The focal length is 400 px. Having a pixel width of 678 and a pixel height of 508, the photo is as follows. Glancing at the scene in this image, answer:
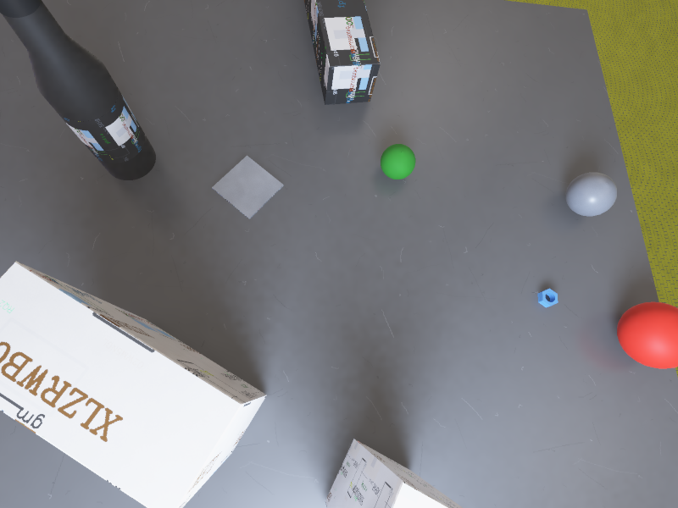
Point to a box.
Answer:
[116,389]

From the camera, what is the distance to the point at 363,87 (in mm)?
530

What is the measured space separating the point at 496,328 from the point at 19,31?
0.530 metres

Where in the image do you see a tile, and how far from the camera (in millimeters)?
(247, 186), 496 millimeters

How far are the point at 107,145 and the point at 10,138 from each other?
175 mm

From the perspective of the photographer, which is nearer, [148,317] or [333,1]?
[148,317]

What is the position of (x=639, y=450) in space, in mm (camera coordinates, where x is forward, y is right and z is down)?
(451, 340, 222)

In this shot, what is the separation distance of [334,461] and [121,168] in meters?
0.401

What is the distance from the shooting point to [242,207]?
0.487 m

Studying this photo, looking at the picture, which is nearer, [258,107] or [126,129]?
[126,129]

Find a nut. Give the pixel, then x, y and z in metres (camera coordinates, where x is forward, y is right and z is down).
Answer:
[551,295], at (0.493, 0.263, 0.052)

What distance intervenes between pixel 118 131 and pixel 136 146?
3.6cm

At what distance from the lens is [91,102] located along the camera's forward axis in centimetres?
36.1

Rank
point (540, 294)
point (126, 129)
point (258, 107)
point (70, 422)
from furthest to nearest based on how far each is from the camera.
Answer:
point (258, 107), point (540, 294), point (126, 129), point (70, 422)

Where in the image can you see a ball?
(397, 162)

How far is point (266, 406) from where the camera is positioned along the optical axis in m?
0.422

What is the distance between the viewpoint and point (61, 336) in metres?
0.221

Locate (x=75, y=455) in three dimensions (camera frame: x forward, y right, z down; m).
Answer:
(0.204, -0.135, 0.103)

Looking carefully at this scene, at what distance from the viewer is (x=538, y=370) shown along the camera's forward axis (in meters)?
0.467

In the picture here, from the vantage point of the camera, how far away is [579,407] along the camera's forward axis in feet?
1.504

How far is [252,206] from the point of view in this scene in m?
0.489
